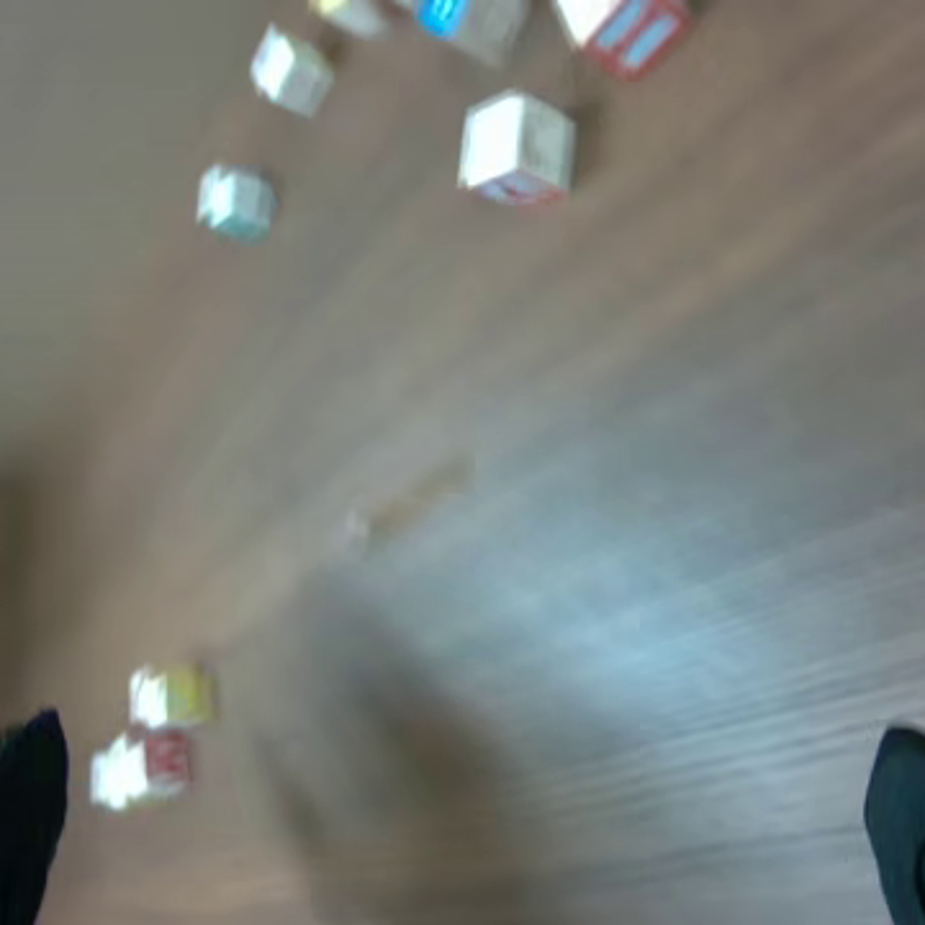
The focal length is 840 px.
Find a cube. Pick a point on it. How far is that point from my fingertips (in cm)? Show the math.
Where the fingertips would meet: pixel (465, 766), depth: about 9.5 cm
Cube: pixel (517, 129), depth: about 31.9 cm
Forward = object depth - fingertip depth = 31.9 - 9.5 = 22.4 cm
Right of the fingertips: about 1.9 cm
Down from the fingertips: about -16.2 cm
Straight-line distance = sqrt(forward^2 + right^2 + down^2) = sqrt(22.4^2 + 1.9^2 + (-16.2)^2) = 27.7 cm
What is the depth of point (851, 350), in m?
0.239
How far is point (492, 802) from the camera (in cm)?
32.3
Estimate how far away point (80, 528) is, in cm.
76.0
